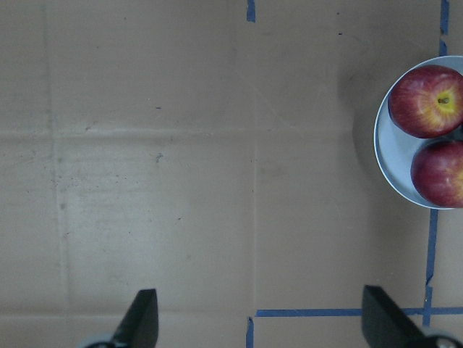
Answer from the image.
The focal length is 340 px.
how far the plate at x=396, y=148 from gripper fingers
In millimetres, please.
~329 millimetres
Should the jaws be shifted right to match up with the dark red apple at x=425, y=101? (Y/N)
Y
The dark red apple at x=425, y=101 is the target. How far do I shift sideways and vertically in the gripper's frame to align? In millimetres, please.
187 millimetres right; 115 millimetres up
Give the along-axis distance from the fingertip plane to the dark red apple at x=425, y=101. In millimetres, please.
~204 millimetres
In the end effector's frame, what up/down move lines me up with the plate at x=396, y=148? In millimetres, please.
64 millimetres up
